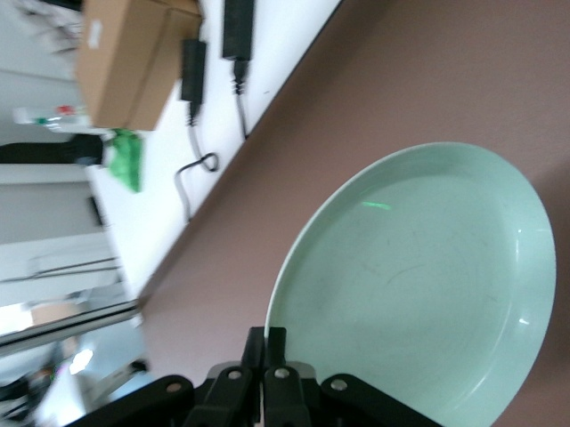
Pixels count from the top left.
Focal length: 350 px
The spot at (435, 17) sits 0.324 m from the camera.
The green plate at (419, 285) has a depth from the camera of 0.195 m.
Weighing the spot at (199, 213) against the spot at (169, 350) for camera distance, the nearer is the spot at (199, 213).
Of the spot at (453, 183) and the spot at (218, 100), the one farther from the camera is the spot at (218, 100).
The image puts the cardboard box at (126, 58) at a depth of 0.580 m.
